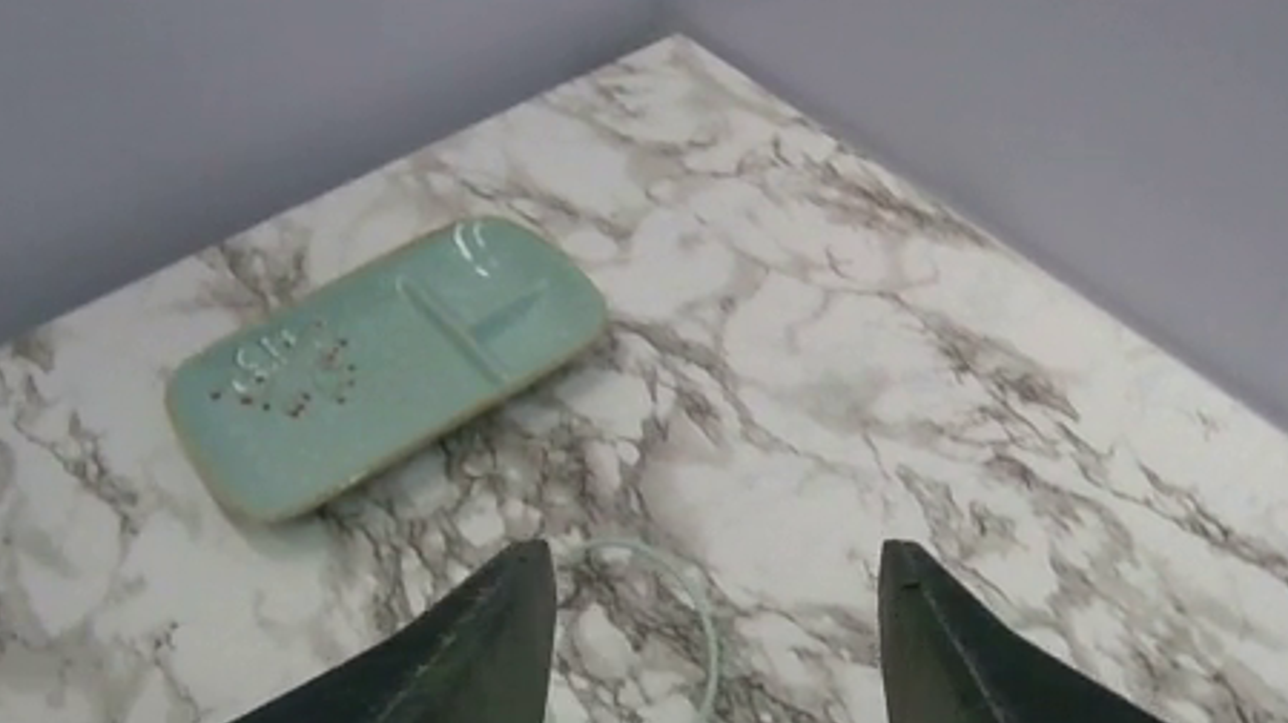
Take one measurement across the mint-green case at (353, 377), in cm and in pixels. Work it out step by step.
True size ≈ 22.0 cm
Edges: (194, 464), (567, 261)
Size in the image = √((567 − 194)² + (464 − 261)²) = 425 px
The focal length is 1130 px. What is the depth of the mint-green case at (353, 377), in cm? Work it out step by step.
Depth = focal length × true size / size in the image = 1130 × 22.0 / 425 = 58.5 cm
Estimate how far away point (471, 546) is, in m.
0.543
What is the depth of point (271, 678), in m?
0.498
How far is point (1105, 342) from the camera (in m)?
0.625
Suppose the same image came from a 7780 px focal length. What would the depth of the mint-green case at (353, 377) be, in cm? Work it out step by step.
Depth = focal length × true size / size in the image = 7780 × 22.0 / 425 = 402.7 cm
